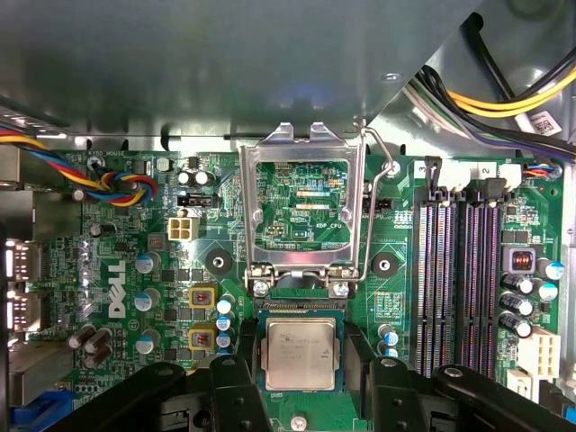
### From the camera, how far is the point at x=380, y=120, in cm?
Approx. 16.9 cm.

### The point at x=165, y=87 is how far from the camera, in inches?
Approx. 4.0 in.

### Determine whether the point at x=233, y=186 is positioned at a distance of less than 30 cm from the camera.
Yes.

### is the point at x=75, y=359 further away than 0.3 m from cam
No.

